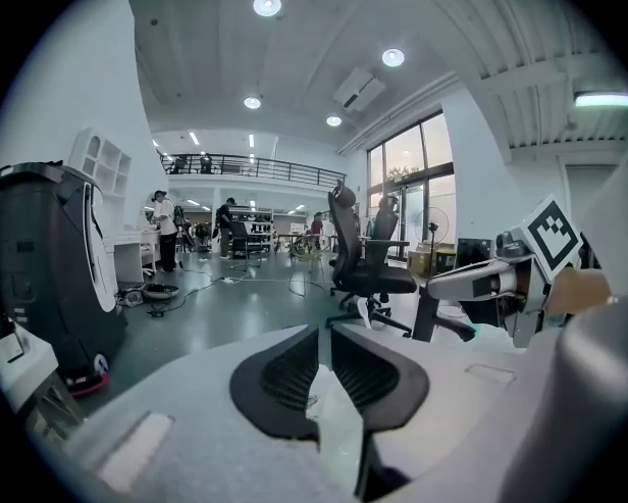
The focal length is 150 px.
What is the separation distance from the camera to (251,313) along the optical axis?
131.5 centimetres

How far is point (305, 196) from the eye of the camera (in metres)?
5.876

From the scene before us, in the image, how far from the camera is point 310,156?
577.9 centimetres

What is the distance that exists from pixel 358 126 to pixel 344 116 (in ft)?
2.199

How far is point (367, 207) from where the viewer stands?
5544 millimetres

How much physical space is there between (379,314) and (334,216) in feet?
2.632

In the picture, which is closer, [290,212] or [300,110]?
[300,110]

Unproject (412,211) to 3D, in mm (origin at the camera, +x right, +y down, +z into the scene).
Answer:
(2872, -1169, 3947)

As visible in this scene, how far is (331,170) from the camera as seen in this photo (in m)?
6.064

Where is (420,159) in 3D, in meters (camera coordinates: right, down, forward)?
(3.033, -2.647, 3.459)

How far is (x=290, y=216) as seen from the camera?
22.600 feet

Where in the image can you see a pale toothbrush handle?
(335,401)

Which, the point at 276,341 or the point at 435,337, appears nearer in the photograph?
the point at 276,341

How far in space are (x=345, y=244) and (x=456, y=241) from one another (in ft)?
10.944

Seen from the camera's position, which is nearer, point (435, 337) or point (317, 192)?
point (435, 337)

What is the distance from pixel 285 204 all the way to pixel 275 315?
5868mm

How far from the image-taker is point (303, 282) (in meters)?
2.363

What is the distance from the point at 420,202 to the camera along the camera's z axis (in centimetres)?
367.2
